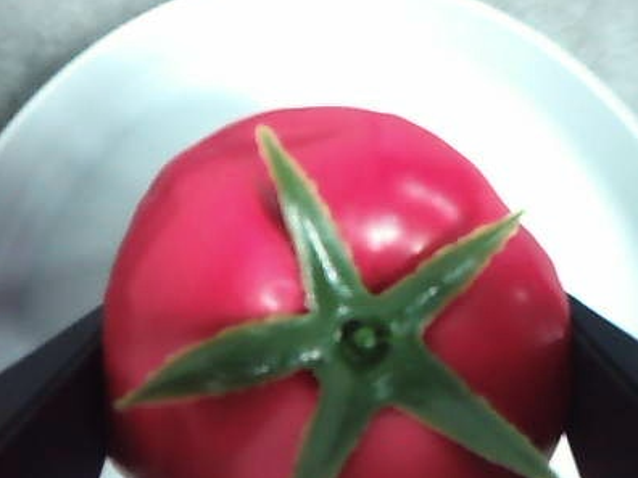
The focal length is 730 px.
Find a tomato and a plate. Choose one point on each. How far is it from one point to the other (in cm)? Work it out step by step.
Tomato: at (211, 258), depth ≈ 10.4 cm
Plate: at (410, 49), depth ≈ 20.5 cm
Gap across the image ≈ 5.7 cm
Depth gap = 20.5 − 10.4 = 10.1 cm
Total distance = √(gap across the image² + depth gap²) = √(5.7² + 10.1²) = 11.6 cm
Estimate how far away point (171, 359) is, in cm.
9.5
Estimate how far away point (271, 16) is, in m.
0.192
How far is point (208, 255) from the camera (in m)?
0.104
